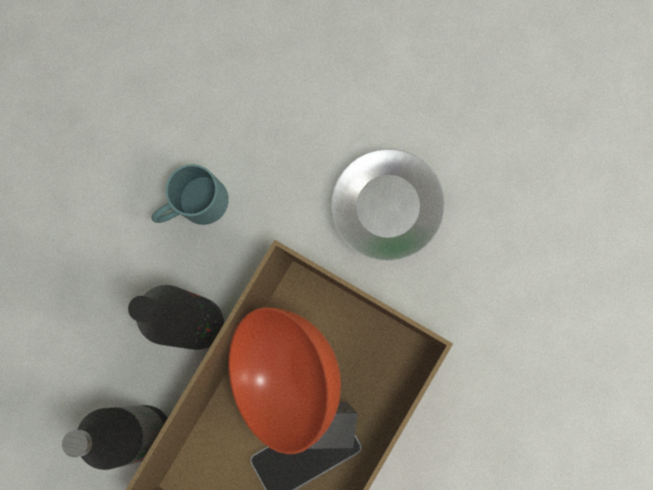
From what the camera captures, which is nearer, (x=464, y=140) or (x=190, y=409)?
(x=190, y=409)

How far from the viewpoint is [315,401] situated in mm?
1359

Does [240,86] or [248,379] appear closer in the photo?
[248,379]

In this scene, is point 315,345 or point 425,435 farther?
point 425,435

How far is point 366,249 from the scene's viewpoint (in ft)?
4.876

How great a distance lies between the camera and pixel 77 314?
1530 mm

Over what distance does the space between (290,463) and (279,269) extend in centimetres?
26.8

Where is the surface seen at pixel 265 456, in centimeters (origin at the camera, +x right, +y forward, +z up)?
(-8.4, 146.6, -29.3)

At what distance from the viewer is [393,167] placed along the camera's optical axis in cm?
150.4

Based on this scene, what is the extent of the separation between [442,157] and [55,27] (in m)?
0.613

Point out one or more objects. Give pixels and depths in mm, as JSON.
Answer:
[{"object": "bottle", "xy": [176, 318], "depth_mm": 1291}, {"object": "mug", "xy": [193, 196], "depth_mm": 1532}]

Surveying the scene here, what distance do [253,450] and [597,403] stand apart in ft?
1.572

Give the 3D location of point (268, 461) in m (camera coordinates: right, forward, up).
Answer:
(-0.080, 1.465, -0.300)

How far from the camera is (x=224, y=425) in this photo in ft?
4.874

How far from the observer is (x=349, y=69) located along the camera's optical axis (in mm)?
1538

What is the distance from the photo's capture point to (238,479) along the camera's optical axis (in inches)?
58.02

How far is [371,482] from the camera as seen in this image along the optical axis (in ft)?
4.239

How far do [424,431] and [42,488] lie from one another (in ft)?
1.793
